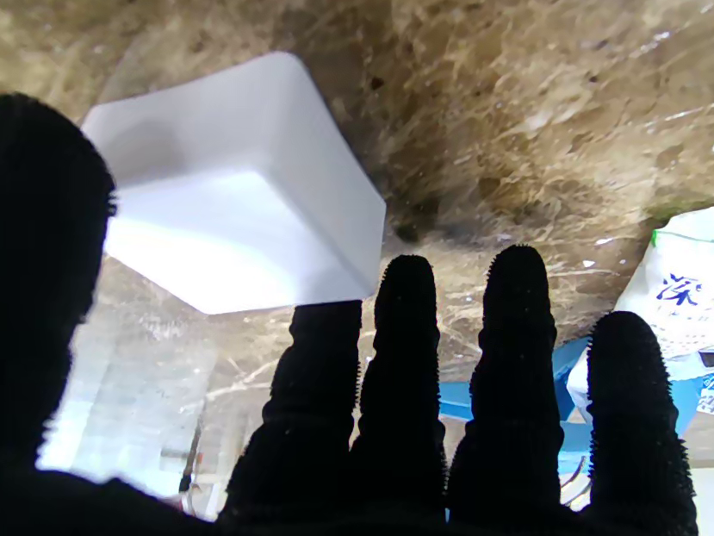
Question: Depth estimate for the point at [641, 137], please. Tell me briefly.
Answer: In this image, the depth of the point at [641, 137] is roughly 10.7 cm.

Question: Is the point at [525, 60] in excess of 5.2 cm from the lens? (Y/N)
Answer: Y

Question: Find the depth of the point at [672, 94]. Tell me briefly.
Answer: In this image, the depth of the point at [672, 94] is roughly 9.6 cm.

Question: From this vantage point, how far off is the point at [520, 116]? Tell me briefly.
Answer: The point at [520, 116] is at a depth of 10.5 cm.

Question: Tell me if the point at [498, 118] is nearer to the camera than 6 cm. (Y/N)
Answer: N

